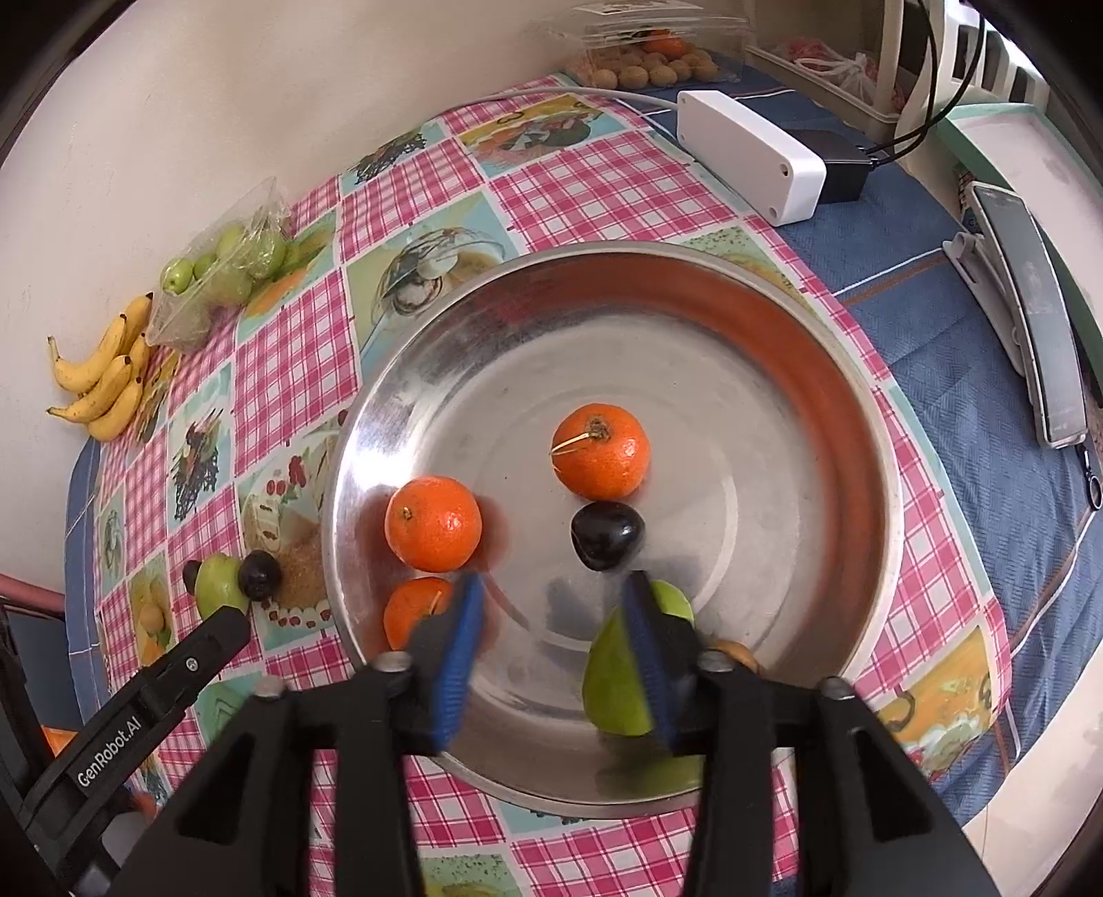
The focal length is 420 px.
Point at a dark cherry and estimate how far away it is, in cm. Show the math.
Location: (606, 536)
Edge pixels: (574, 547), (642, 519)
Size in the image = sqrt((642 - 574)^2 + (547 - 519)^2) = 74 px
Actual size ≈ 2.6 cm
Depth = focal length * actual size / size in the image = 420 * 2.6 / 74 = 14.8 cm
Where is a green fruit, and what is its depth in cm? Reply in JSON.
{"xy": [619, 679], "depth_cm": 12.4}
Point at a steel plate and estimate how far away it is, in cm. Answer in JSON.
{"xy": [794, 388], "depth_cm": 15.2}
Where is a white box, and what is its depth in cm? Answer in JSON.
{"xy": [746, 157], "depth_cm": 17.1}
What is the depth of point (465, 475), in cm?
18.9
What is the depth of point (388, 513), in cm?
16.0
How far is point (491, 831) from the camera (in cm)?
14.0
